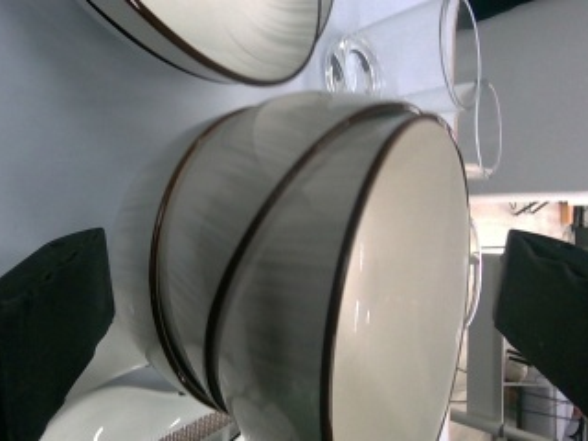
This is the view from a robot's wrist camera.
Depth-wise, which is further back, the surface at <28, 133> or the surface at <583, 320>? the surface at <28, 133>
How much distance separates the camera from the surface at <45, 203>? about 14.3 cm
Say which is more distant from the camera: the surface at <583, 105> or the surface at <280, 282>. the surface at <583, 105>
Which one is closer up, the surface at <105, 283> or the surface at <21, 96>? the surface at <105, 283>
